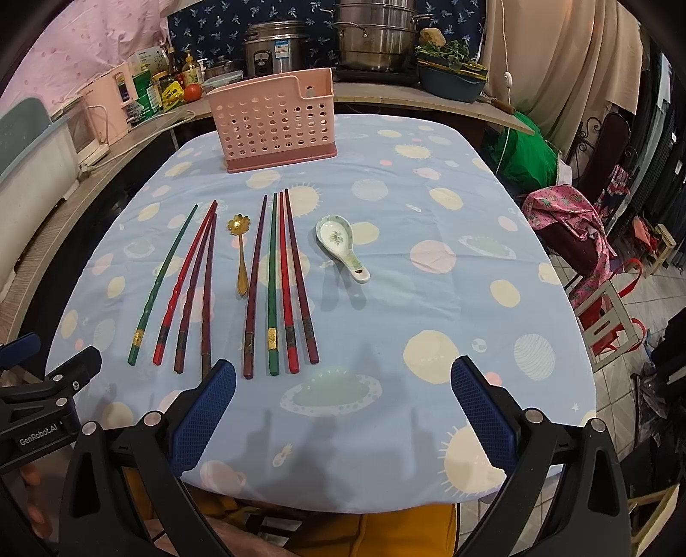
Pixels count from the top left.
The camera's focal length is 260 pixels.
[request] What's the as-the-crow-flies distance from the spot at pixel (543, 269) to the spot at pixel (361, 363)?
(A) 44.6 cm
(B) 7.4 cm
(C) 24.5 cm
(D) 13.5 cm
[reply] (C) 24.5 cm
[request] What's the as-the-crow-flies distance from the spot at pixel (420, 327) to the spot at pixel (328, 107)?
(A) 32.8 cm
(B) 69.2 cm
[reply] (A) 32.8 cm
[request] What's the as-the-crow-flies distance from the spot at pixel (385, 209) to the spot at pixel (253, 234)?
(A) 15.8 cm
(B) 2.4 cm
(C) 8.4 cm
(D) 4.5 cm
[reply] (A) 15.8 cm
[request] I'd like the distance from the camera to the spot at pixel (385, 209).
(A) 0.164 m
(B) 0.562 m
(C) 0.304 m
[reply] (C) 0.304 m
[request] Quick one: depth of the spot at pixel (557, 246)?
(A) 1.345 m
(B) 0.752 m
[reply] (B) 0.752 m
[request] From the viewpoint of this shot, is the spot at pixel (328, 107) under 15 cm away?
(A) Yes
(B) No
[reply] (B) No
